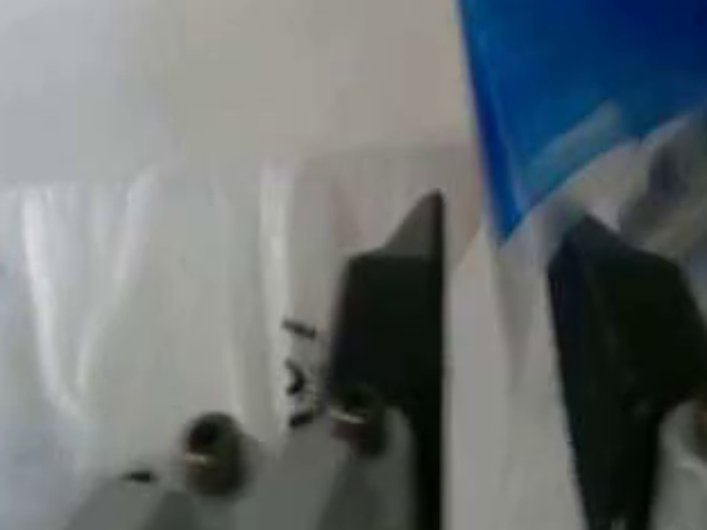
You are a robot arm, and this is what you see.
The spot at pixel <48, 474> has a depth from the camera of 0.27 m.
Between the spot at pixel <82, 467> and the spot at pixel <443, 7>, the one lying at greater depth is the spot at pixel <443, 7>.
Relative to the camera, the spot at pixel <270, 424> sits at a depth of 0.30 m.
The spot at pixel <175, 220> sits 0.28 m from the camera.
From the spot at pixel <175, 220> to the spot at pixel <48, 474> it is 0.08 m.
The estimated depth of the spot at pixel <155, 313> from the camera is 0.28 m.
The range from the camera to the spot at pixel <69, 220> is 0.27 m.
As the crow flies, the spot at pixel <443, 7> to the spot at pixel <270, 424> is 0.25 m.
